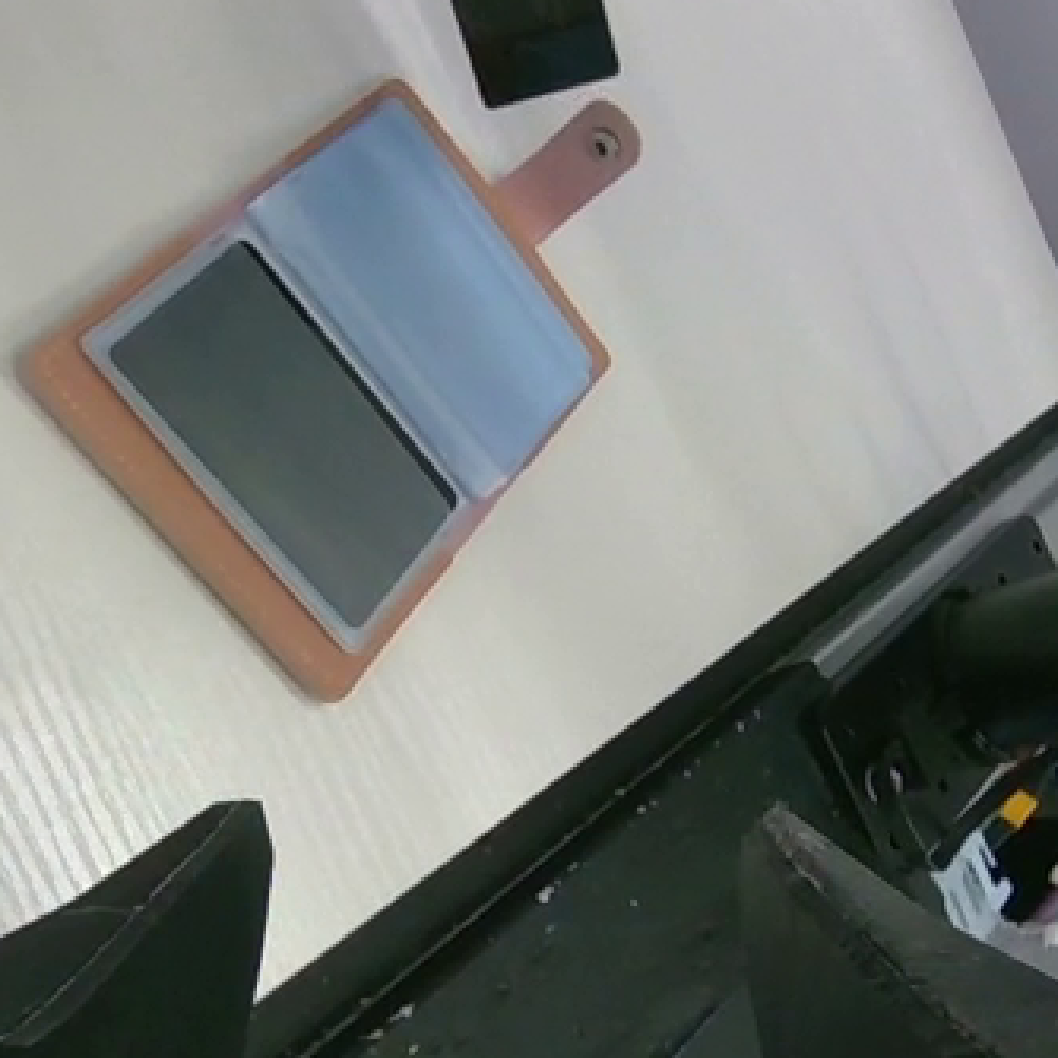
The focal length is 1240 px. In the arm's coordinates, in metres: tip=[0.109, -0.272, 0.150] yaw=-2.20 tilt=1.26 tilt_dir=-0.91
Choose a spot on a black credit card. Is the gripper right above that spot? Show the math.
Black credit card: pixel (530, 14)
Going straight down, the gripper lands at: (69, 925)
Error right in the image ≈ 0.078 m
Error up in the image ≈ 0.235 m
Image right, in the arm's axes = (cos(yaw), sin(yaw)) = (cos(-2.20), sin(-2.20)) = (-0.589, -0.808)
Image up, in the arm's axes = (-sin(yaw), cos(yaw)) = (0.808, -0.589)
Move = error right * image right + error up * image up = 0.078 * (-0.589, -0.808) + 0.235 * (0.808, -0.589) = (0.144, -0.201) m
Target = tip + move = (0.109, -0.272) + (0.144, -0.201) = (0.253, -0.473) m
Distance to move = sqrt(0.144^2 + (-0.201)^2) = 0.247 m
Lined up (within 0.02 m)? 0.247 >= 0.02, so no
